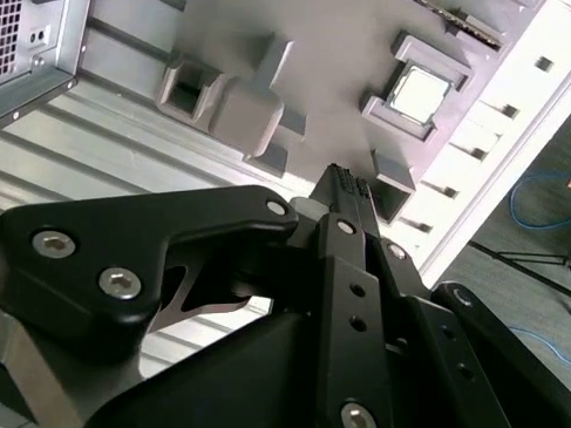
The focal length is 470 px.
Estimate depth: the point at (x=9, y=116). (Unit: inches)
11.2
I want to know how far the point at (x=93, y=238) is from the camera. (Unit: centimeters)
8.0
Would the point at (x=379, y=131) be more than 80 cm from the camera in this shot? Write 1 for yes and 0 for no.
0
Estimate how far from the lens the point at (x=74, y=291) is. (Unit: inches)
2.7
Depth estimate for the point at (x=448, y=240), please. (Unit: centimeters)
41.7
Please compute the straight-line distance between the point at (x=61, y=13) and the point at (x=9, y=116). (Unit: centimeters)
9.1
